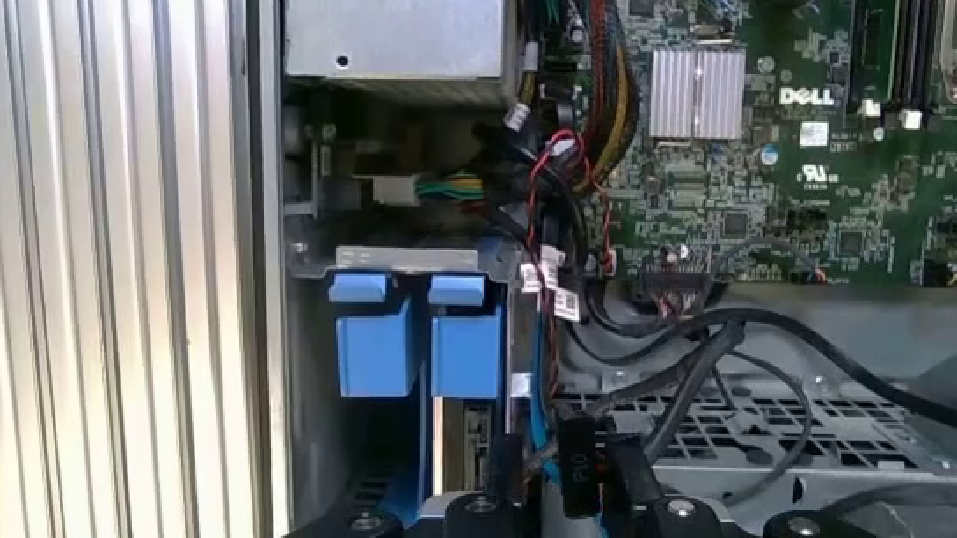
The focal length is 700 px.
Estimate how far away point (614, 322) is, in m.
0.350
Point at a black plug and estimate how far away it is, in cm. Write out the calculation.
Location: (577, 459)
Edge pixels: (576, 416), (583, 517)
Size in the image = sqrt((583 - 576)^2 + (517 - 416)^2) = 101 px
True size: about 2.2 cm
Depth = focal length * true size / size in the image = 700 * 2.2 / 101 = 15.2 cm
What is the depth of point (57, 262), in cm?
36.7
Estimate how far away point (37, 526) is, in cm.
38.5
